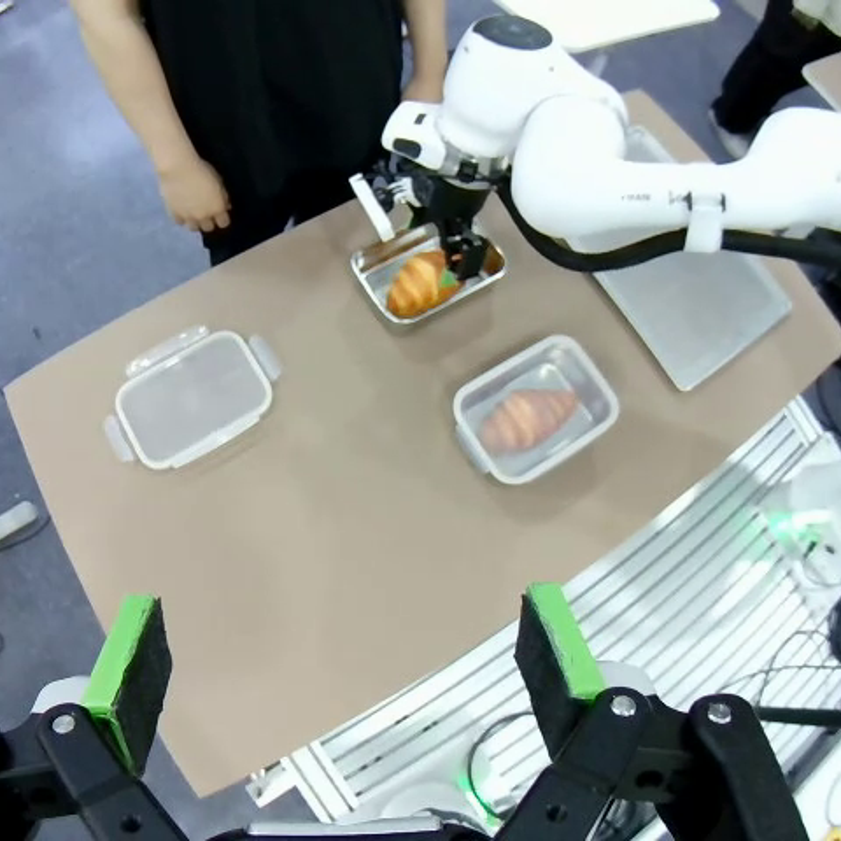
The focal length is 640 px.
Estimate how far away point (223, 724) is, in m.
0.680
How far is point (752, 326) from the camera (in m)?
0.832
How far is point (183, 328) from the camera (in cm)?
82.6
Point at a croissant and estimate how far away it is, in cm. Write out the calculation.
Location: (528, 416)
Endpoints: (512, 395), (542, 440)
Size in pixels = √((542 − 512)² + (440 − 395)²) = 54 px
Actual size ≈ 6.7 cm
Distance from the camera = focal length × actual size / size in pixels = 640 × 6.7 / 54 = 79.4 cm
